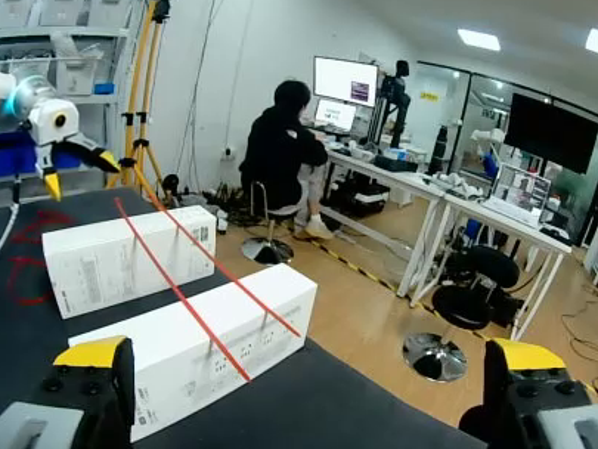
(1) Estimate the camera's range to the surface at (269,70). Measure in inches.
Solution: about 115.8 in
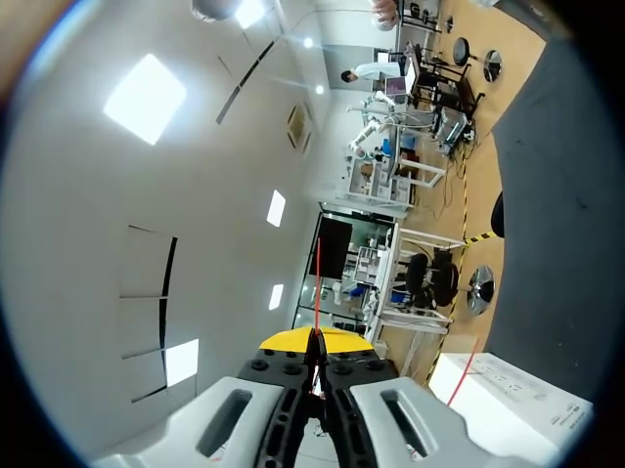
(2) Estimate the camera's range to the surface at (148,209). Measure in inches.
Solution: about 50.4 in
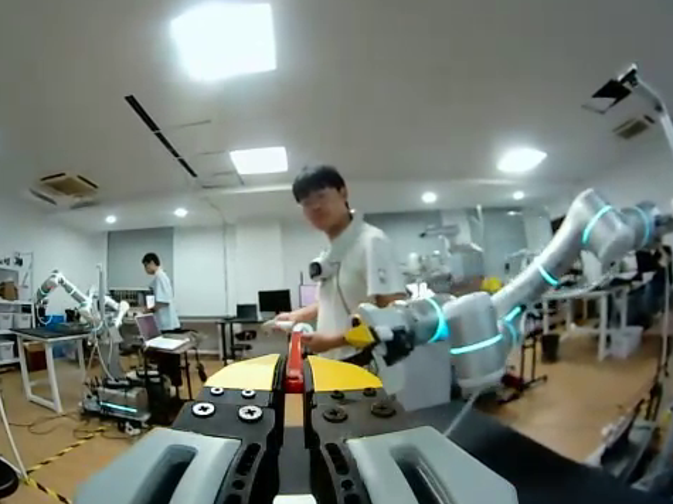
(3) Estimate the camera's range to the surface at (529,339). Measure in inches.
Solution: about 148.1 in
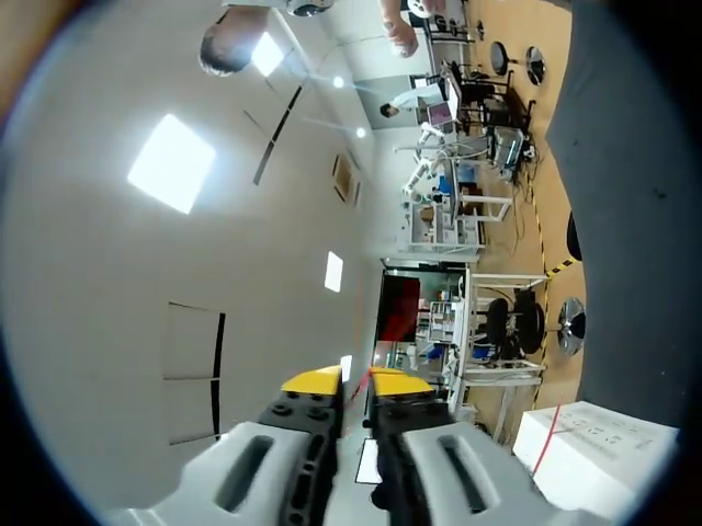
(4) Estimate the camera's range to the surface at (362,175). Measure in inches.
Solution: about 187.0 in
